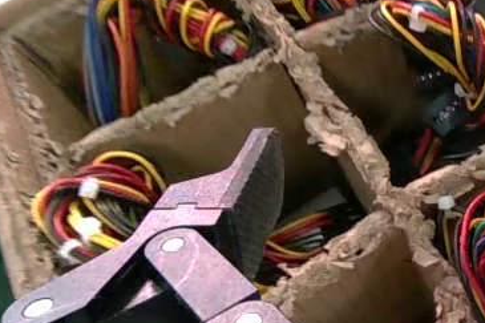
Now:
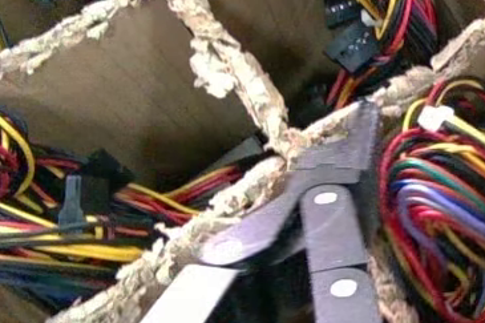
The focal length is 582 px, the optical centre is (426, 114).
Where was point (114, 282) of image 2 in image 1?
hidden
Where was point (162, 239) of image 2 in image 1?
[285, 277]
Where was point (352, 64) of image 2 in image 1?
[443, 129]
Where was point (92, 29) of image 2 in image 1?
[224, 90]
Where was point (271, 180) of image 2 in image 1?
[380, 230]
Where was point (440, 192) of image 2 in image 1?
out of view
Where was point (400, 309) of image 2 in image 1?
out of view
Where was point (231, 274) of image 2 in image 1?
on the gripper
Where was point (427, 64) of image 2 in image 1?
out of view
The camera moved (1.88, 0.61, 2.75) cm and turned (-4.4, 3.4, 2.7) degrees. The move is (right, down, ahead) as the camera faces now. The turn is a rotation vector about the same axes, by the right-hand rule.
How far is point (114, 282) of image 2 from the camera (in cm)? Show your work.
Same point in image 1: hidden, so can't triangulate
Depth ≈ 15.8 cm
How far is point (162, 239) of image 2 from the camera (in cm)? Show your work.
Same point in image 1: (285, 277)
Lens distortion: small
With the camera's turn undone = (285, 277) rotated by (4.4, -3.4, -2.7) degrees = (258, 239)
Shift in x = 258 − 162 = 96 px
Pixels from centre = 258 − 426 = -168 px
Depth = (focal length × move right − pixels from centre × move ahead) / shift = (582 × 1.88 − (-168) × 2.75) / 96 = (1094.16 − (-462)) / 96 = 1556.16 / 96 = 16.2 cm
